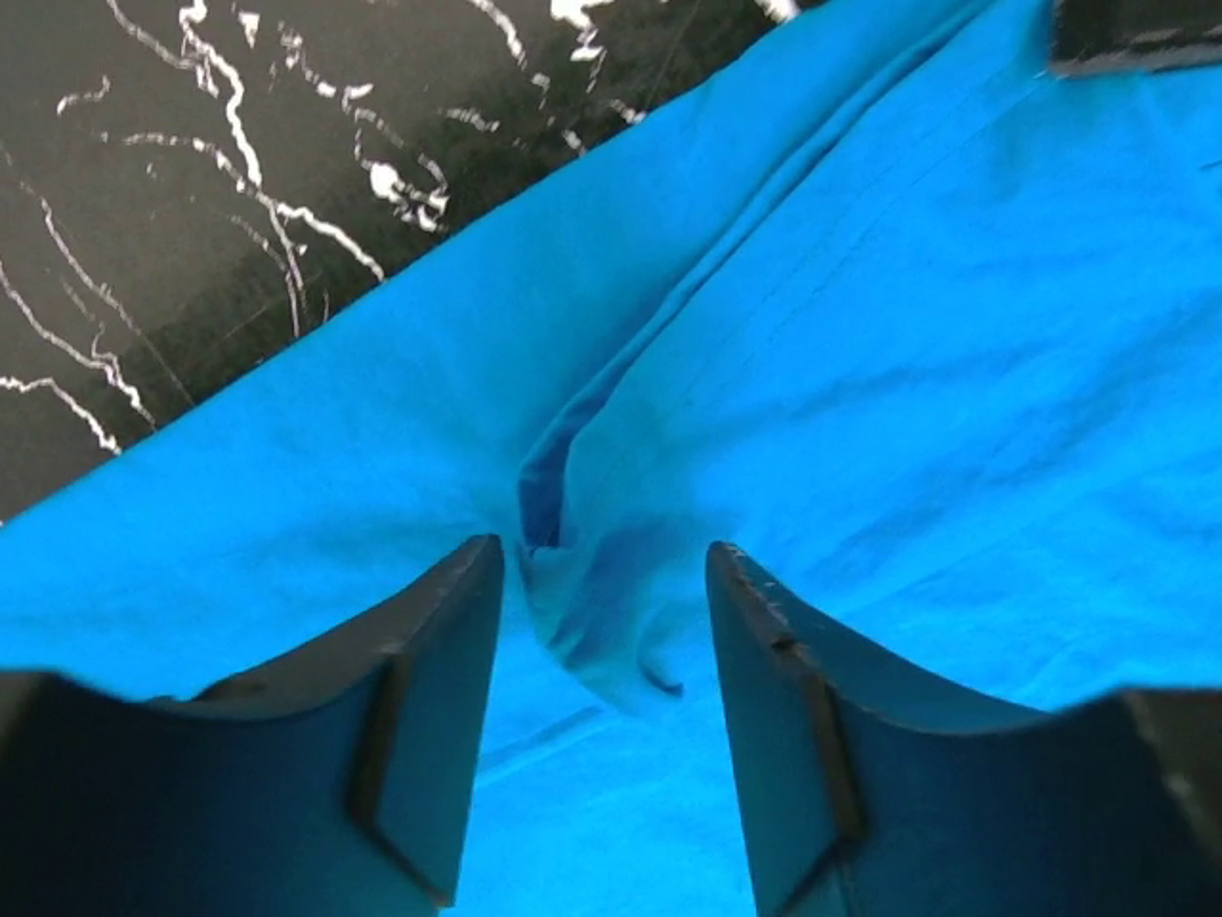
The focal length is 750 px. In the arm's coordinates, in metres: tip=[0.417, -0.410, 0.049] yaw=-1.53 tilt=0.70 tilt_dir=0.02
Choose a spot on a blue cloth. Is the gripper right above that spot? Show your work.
Blue cloth: pixel (867, 319)
Where the gripper would land: (603, 532)
Gap right in the image ≈ 0.056 m
Gap up in the image ≈ 0.049 m
Image right, in the arm's axes = (cos(yaw), sin(yaw)) = (cos(-1.53), sin(-1.53)) = (0.041, -0.999)
Image up, in the arm's axes = (-sin(yaw), cos(yaw)) = (0.999, 0.041)
Move = gap right · image right + gap up · image up = 0.056 · (0.041, -0.999) + 0.049 · (0.999, 0.041) = (0.051, -0.054) m
New position = tip + move = (0.417, -0.410) + (0.051, -0.054) = (0.468, -0.464) m
Length of the move = √(0.051² + (-0.054)²) = 0.074 m
Lined up (within 0.02 m)? 0.074 ≥ 0.02, so no
